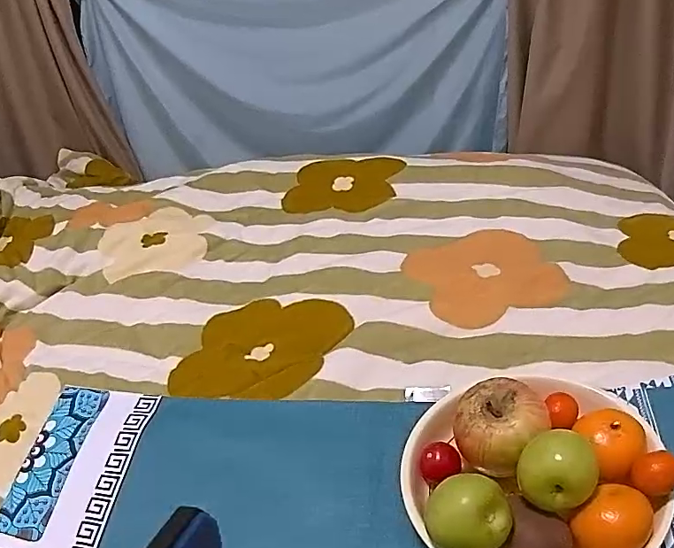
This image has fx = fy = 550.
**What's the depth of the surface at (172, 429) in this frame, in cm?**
Roughly 47.1cm.

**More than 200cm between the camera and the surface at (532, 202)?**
No

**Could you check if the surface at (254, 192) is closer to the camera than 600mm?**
No

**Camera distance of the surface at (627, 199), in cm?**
I'd estimate 110.9cm.

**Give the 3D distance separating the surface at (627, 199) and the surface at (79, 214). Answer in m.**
That's roughly 1.334m.

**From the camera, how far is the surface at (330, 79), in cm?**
Roughly 155.9cm.

